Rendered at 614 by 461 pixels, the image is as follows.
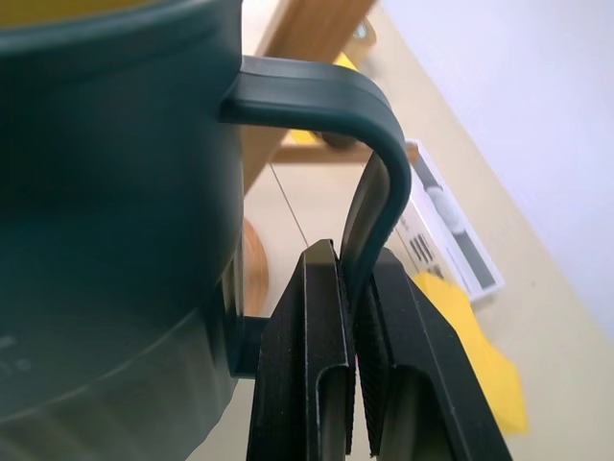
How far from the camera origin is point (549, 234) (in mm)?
532

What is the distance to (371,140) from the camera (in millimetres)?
61

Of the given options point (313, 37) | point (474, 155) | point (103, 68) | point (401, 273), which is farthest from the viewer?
point (474, 155)

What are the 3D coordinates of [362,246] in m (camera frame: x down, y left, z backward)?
(0.003, -0.011, -0.071)

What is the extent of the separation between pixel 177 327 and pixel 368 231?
0.04 meters

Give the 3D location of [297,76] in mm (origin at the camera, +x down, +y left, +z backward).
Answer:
(-27, 1, -65)

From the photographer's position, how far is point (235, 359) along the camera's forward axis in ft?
0.32

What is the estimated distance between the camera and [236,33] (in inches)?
2.60

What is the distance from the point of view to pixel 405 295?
0.07 metres

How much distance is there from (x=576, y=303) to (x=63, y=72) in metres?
0.56

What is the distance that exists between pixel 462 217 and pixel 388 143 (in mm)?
370

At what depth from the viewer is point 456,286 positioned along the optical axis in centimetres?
31.1

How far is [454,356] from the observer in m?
0.06

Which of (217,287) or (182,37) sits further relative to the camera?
(217,287)

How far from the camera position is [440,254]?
34.1cm

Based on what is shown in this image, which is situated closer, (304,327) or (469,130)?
(304,327)

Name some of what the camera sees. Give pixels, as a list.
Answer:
- loop handle [370, 162]
